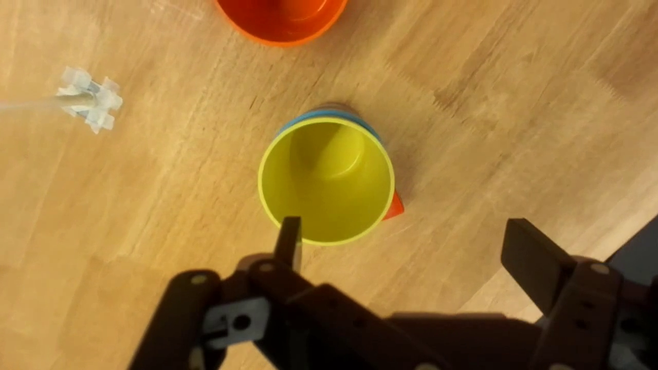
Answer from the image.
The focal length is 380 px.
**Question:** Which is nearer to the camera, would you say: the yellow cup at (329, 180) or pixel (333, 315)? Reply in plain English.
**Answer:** Of pixel (333, 315) and the yellow cup at (329, 180), the one nearer the lens is pixel (333, 315).

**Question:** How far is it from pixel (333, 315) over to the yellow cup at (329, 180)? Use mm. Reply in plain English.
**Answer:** The distance separating pixel (333, 315) and the yellow cup at (329, 180) is roughly 232 millimetres.

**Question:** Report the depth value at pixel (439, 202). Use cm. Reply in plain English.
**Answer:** The z-distance from the camera to pixel (439, 202) is 33.0 centimetres.

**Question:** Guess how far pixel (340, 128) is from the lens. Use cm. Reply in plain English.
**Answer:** The distance from the camera to pixel (340, 128) is 30.7 centimetres.

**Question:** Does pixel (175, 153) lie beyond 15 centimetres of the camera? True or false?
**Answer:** True.

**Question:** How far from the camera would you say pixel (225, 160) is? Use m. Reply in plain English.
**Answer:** From the lens, pixel (225, 160) is about 0.323 metres away.

